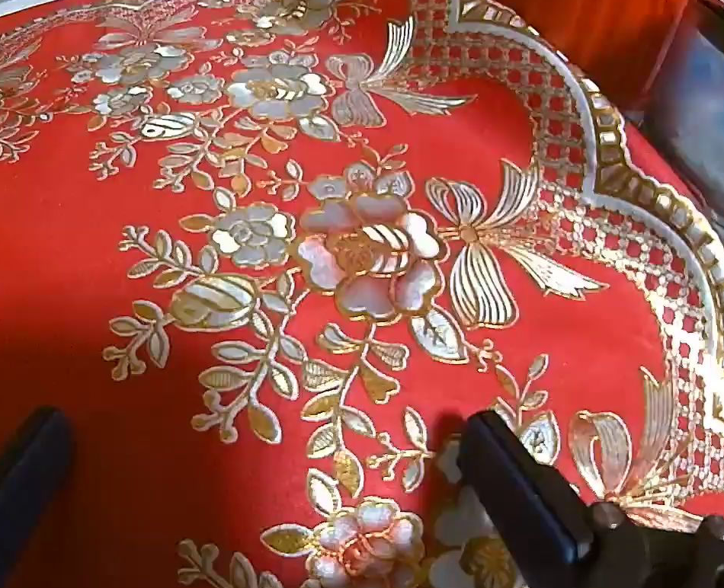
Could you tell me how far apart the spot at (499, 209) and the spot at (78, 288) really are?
Approximately 6.1 in.
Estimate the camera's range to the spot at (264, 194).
Its depth is about 6.4 in.
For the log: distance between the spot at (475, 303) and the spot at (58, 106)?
That's roughly 8.1 in.
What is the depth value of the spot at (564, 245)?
Depth: 6.8 in.
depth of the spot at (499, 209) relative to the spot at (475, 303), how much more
The spot at (499, 209) sits 1.1 in further back.
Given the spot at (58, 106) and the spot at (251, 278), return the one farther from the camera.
That would be the spot at (58, 106).
